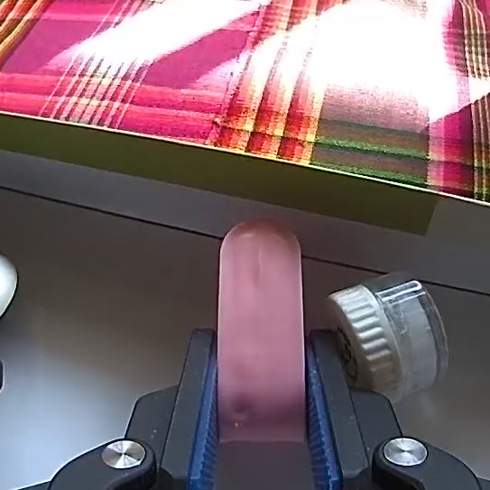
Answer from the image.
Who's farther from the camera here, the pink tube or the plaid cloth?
The more distant is the plaid cloth.
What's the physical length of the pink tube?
4.7 cm end to end.
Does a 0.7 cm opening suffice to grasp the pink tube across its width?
nope
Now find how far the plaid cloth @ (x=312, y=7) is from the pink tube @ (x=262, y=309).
Just about 14.9 cm.
